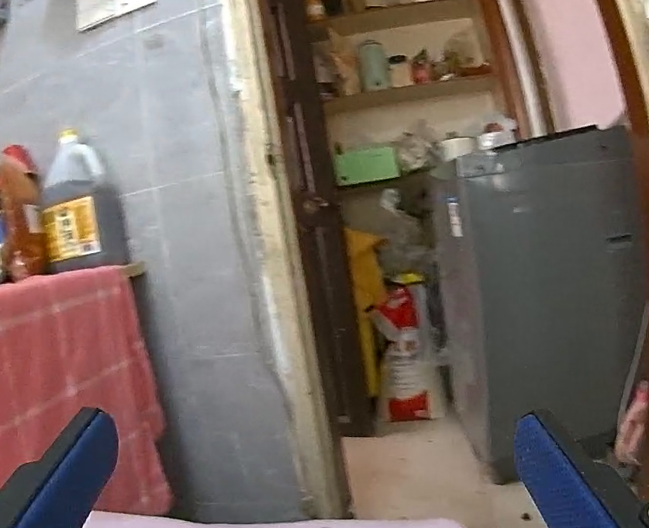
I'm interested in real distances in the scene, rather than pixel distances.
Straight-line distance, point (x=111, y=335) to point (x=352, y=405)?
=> ~43.9 inches
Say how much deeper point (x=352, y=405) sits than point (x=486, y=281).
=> ~21.4 inches
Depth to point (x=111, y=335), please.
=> ~25.4 inches
